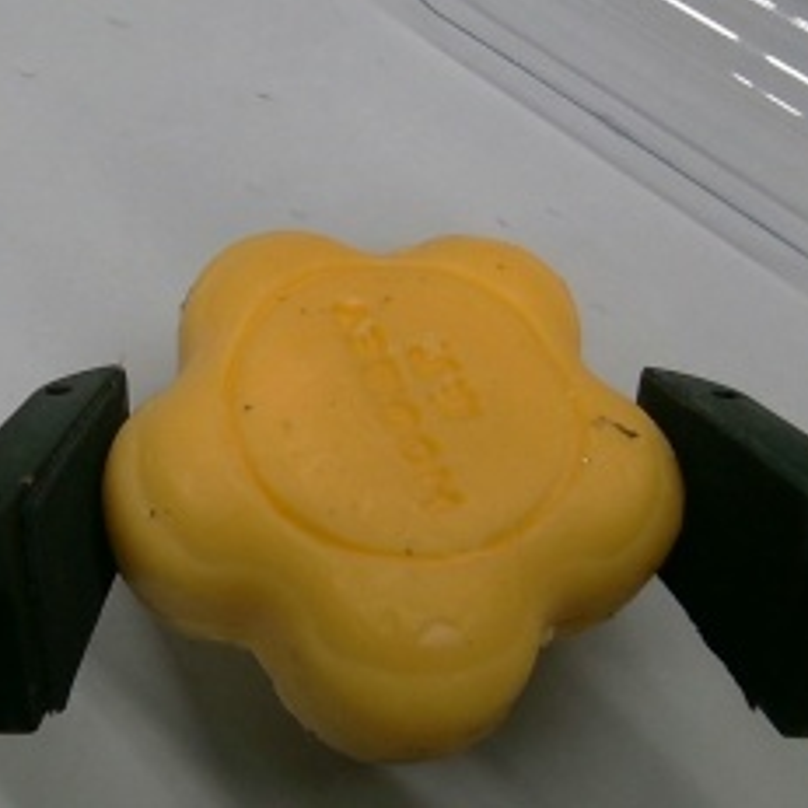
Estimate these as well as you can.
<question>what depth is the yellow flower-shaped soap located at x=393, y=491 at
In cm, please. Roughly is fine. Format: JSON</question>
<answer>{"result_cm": 7}</answer>
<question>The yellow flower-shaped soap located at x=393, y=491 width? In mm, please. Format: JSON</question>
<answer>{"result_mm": 51}</answer>
